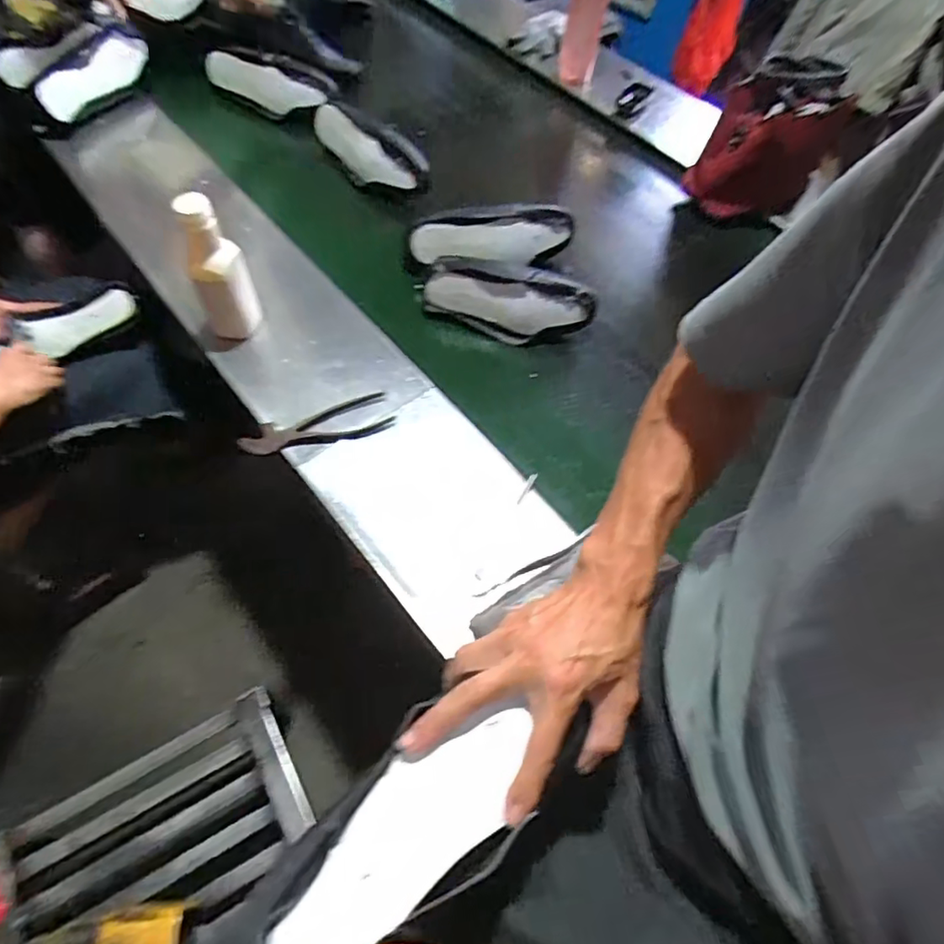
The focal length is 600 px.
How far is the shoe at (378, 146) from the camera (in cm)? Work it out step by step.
Edge pixels: (313, 123), (427, 184)
Real size parallel to the image plane ≈ 24.0 cm
Apparent size = √((427 - 313)² + (184 - 123)²) = 129 px
Distance from the camera = focal length · real size / apparent size = 600 · 24.0 / 129 = 111.6 cm
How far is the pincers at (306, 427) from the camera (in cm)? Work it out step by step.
Edge pixels: (236, 443), (384, 399)
Real size parallel to the image plane ≈ 20.4 cm
Apparent size = √((384 - 236)² + (443 - 399)²) = 154 px
Distance from the camera = focal length · real size / apparent size = 600 · 20.4 / 154 = 79.5 cm
